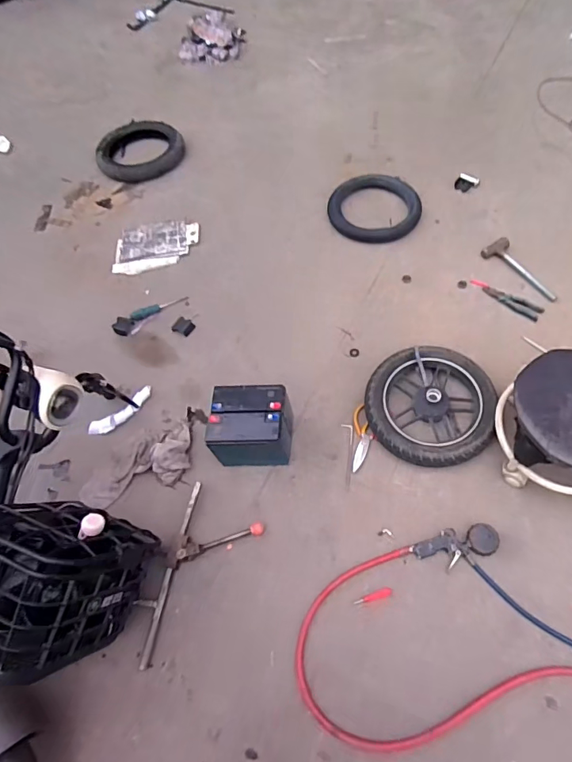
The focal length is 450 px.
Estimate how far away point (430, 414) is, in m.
1.163
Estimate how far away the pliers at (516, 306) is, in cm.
139.3
